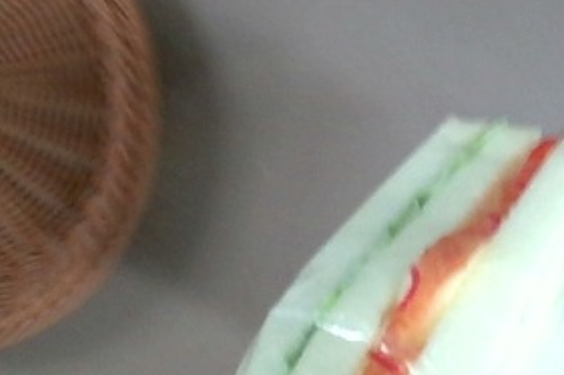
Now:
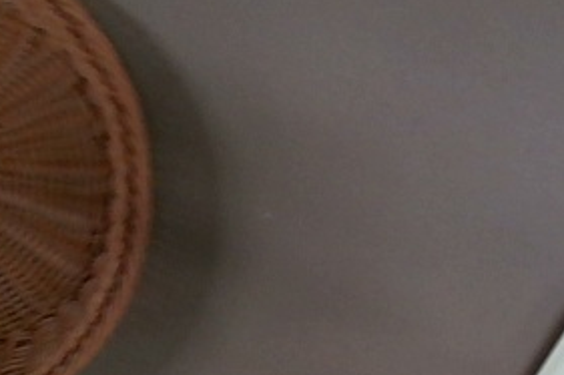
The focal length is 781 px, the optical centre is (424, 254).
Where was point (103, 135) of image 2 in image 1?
[107, 72]
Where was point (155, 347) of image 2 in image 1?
[140, 295]
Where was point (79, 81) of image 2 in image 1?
[85, 13]
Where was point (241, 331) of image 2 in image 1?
[230, 288]
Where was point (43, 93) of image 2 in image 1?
[48, 23]
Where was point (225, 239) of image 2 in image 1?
[223, 194]
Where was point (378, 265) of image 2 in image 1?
hidden
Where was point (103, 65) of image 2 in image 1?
[121, 4]
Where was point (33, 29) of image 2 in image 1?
out of view
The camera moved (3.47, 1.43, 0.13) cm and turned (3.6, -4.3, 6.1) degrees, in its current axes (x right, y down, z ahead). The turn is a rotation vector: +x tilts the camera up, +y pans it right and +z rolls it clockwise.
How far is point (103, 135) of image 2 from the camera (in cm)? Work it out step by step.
Match in image 1: (107, 72)
Lens distortion: small
With the camera's turn undone = (107, 72) rotated by (-3.6, 4.3, -6.1) degrees = (162, 157)
Parallax in x = 162 − 103 = 59 px
Pixels from centre = 162 − 424 = -262 px
Depth = (focal length × move right − pixels from centre × move ahead) ÷ parallax = (781 × 3.47 − (-262) × 0.13) ÷ 59 = (2710.07 − (-34.06)) ÷ 59 = 2744.13 ÷ 59 = 46.5 cm
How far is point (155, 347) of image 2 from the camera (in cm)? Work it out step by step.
Match in image 1: (140, 295)
Lens distortion: small
With the camera's turn undone = (140, 295) rotated by (-3.6, 4.3, -6.1) degrees = (211, 369)
Parallax in x = 211 − 155 = 56 px
Pixels from centre = 211 − 424 = -213 px
Depth = (focal length × move right − pixels from centre × move ahead) ÷ parallax = (781 × 3.47 − (-213) × 0.13) ÷ 56 = (2710.07 − (-27.69)) ÷ 56 = 2737.76 ÷ 56 = 48.9 cm
